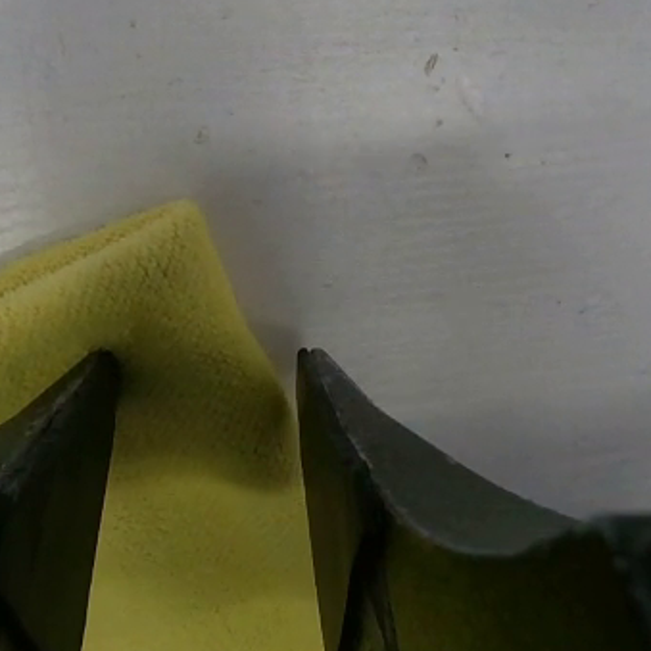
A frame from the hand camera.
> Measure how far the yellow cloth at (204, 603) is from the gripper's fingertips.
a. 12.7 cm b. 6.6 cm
b
